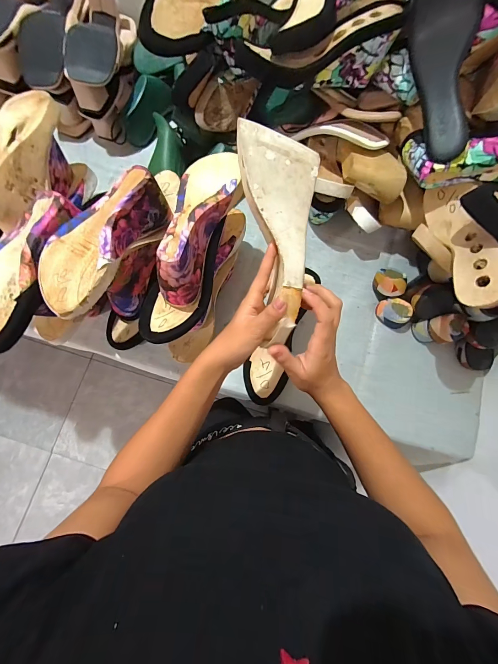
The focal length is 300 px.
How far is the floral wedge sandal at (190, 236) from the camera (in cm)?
40.8
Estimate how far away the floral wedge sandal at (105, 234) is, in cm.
38.3
